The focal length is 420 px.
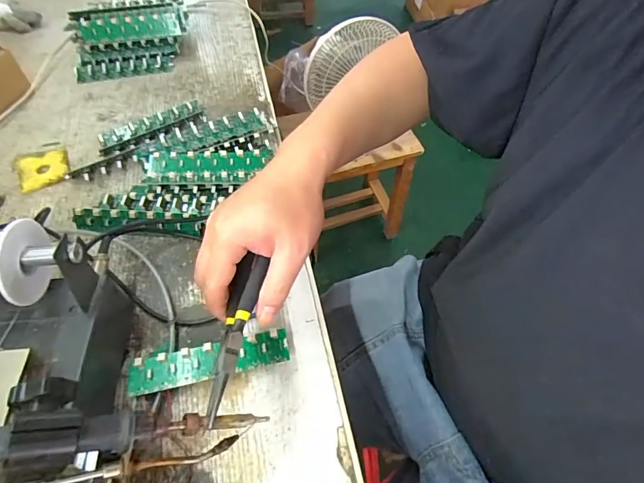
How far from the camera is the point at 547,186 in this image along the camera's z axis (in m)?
0.275

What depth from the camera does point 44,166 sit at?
0.514 meters

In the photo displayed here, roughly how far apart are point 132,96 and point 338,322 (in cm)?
43.0

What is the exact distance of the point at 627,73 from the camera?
0.732 feet

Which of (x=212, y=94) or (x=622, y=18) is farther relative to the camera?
(x=212, y=94)

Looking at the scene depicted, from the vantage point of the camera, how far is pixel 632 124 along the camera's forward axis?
0.221m

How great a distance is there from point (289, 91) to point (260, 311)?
1.032 meters

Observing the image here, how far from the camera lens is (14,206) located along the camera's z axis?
0.488 metres

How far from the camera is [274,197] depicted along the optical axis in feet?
0.990

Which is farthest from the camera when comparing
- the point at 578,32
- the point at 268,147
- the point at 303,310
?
the point at 268,147

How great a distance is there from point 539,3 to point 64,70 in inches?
24.94

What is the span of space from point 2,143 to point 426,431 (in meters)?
0.622

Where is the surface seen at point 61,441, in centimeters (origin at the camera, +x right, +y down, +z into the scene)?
(-13.3, 10.2, 23.1)

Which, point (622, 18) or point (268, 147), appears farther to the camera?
point (268, 147)

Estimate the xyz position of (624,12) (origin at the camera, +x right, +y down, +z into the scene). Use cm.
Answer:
(17.2, -13.0, 21.9)

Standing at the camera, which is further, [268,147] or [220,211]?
[268,147]

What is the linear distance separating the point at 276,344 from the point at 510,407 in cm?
20.3

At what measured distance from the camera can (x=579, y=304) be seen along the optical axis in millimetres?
260

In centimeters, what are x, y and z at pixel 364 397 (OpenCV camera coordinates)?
(5.3, 18.4, 52.0)

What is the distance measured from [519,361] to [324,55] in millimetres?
619

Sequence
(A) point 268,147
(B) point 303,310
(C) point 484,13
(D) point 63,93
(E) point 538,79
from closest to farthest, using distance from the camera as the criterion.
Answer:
(E) point 538,79, (C) point 484,13, (B) point 303,310, (A) point 268,147, (D) point 63,93

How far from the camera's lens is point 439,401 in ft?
1.463

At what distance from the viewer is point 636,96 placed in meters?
0.219
